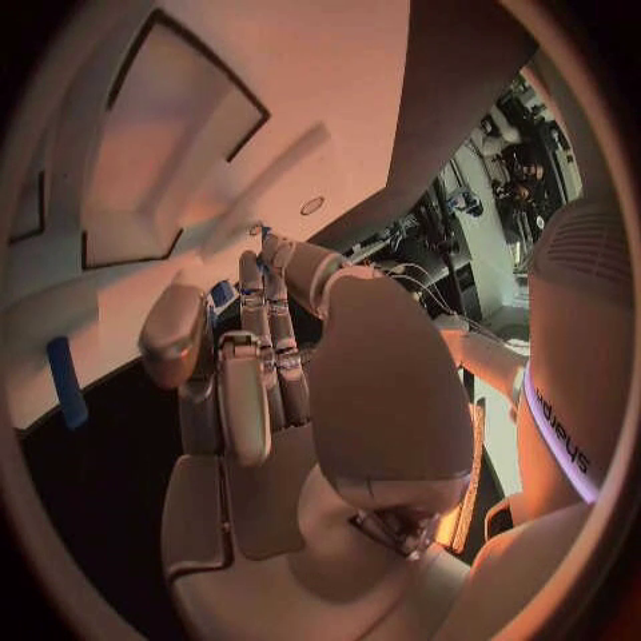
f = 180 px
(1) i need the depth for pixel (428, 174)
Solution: 23.7 centimetres.
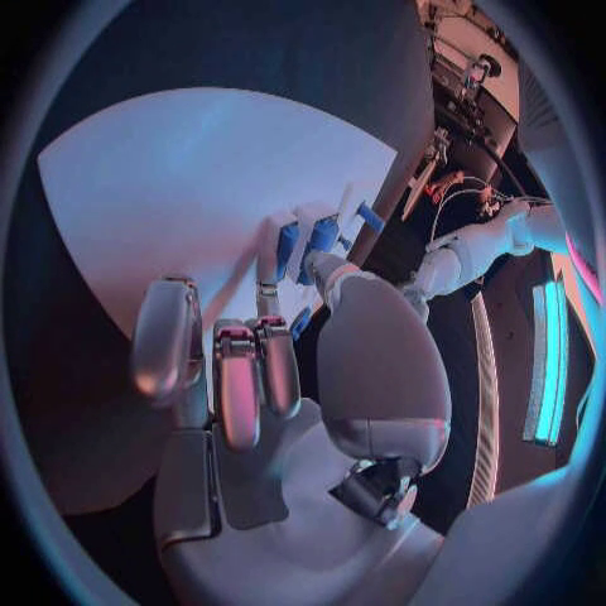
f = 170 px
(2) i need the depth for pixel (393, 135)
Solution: 18.3 centimetres.
